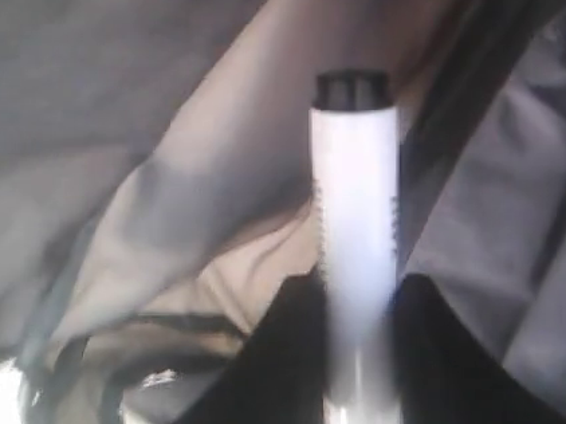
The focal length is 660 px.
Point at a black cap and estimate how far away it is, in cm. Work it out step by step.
Pixel: (350, 90)
Opposite edges: (315, 91), (389, 91)
Apparent size = 389 - 315 = 74 px
Actual size ≈ 1.2 cm
Distance = focal length * actual size / apparent size = 660 * 1.2 / 74 = 10.7 cm
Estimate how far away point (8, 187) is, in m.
0.186
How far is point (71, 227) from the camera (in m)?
0.207
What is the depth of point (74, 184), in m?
0.197
